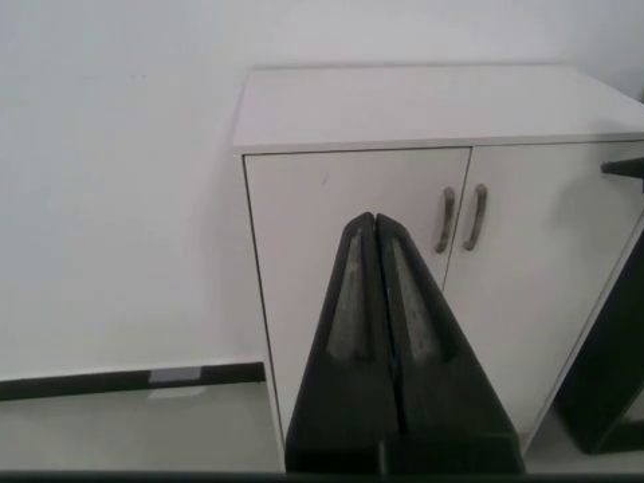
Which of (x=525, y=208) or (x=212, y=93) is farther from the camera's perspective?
(x=212, y=93)

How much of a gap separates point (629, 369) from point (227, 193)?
83.2cm

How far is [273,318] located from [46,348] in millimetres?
672

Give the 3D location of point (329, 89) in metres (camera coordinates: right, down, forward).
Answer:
(0.011, -0.214, 0.614)

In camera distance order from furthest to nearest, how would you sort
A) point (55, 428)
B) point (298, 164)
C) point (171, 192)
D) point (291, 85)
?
point (55, 428) → point (171, 192) → point (291, 85) → point (298, 164)

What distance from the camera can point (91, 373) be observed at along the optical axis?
105.7 centimetres

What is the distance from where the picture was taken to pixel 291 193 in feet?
1.68

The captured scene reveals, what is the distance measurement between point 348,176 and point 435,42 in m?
0.33

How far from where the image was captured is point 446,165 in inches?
20.05

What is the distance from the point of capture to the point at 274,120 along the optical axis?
0.53 m

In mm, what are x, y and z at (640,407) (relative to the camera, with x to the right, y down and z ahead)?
(639, 332, 834)

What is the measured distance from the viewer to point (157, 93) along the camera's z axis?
2.269ft

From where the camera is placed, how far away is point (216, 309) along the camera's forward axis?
975 mm

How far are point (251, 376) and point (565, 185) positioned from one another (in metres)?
0.85

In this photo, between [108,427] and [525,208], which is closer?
[525,208]

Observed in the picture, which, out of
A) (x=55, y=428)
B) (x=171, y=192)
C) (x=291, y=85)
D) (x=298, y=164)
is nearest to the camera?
(x=298, y=164)

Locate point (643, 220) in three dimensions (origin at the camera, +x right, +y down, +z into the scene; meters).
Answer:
(0.435, -0.028, 0.567)

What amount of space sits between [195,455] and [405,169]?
0.82 meters

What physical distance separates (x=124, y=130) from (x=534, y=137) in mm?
614

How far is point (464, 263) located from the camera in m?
0.60

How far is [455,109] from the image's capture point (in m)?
0.55

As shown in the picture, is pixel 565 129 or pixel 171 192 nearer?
pixel 565 129

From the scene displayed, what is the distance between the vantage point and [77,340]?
0.99 m
